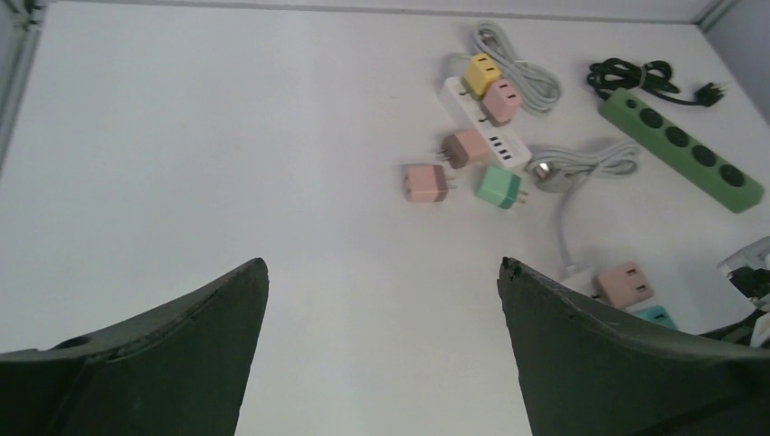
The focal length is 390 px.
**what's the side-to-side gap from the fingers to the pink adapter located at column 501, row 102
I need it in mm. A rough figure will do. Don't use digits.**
right by one hundred forty-six millimetres

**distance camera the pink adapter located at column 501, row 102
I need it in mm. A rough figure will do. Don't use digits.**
four hundred eighty-five millimetres

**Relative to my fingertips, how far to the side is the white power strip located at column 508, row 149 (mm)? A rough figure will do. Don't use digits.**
right by one hundred sixty millimetres

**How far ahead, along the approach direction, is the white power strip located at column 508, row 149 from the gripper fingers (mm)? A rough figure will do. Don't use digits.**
three hundred eight millimetres

